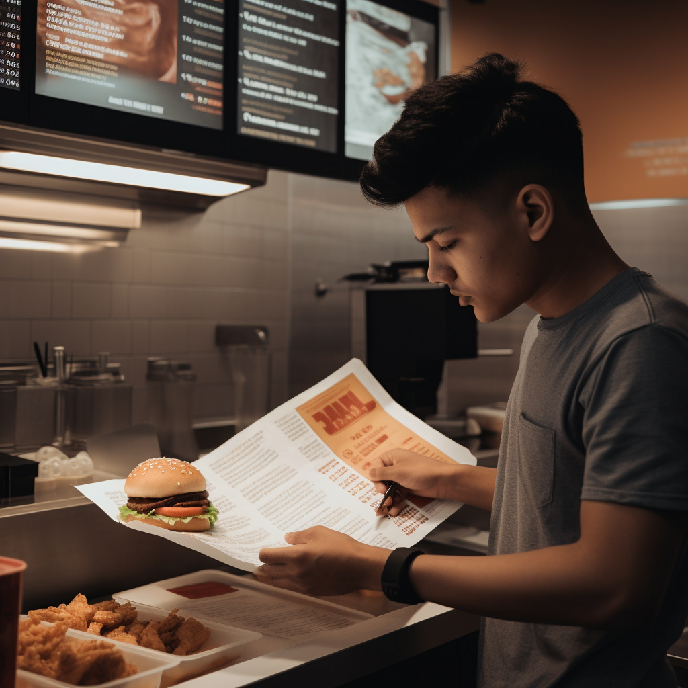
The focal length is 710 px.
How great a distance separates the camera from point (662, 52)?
2.66 metres

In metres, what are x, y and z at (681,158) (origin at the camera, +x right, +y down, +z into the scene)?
(1.29, -0.71, 2.72)

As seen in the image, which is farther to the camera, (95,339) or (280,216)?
(280,216)

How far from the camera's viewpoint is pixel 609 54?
109 inches

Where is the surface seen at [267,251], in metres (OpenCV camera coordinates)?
(-0.31, -0.38, 2.91)

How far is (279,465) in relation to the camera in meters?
1.30

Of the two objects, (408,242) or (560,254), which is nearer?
(560,254)

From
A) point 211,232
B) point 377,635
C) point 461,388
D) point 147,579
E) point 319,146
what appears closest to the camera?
point 377,635

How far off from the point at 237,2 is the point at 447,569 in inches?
68.1

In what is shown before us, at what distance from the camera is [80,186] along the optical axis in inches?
87.4

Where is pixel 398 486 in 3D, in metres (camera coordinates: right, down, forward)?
(0.10, 0.26, 1.28)

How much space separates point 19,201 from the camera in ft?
7.02

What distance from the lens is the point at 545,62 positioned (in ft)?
9.65

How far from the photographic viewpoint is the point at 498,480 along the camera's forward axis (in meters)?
1.13

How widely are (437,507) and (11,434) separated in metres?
1.28

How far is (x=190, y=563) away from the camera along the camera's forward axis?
4.80 ft

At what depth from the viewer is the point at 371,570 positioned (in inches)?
36.3

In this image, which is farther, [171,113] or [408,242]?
[408,242]

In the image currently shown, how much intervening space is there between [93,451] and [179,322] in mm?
1078

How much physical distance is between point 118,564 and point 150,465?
0.26 meters

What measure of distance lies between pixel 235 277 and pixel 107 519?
1.56 m

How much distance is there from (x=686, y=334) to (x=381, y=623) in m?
0.66

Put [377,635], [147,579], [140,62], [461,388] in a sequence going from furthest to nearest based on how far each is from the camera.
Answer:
[461,388] > [140,62] > [147,579] > [377,635]
